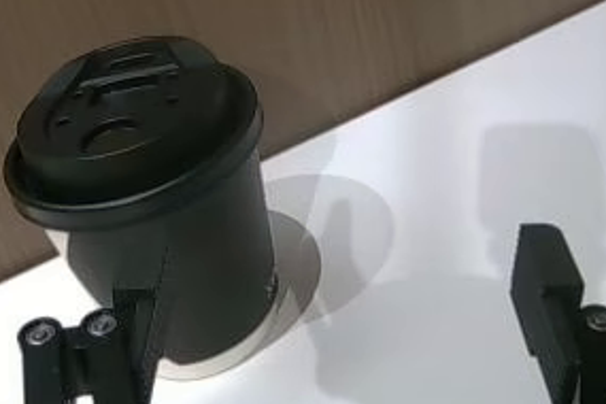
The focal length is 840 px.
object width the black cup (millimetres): 81
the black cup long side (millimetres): 114
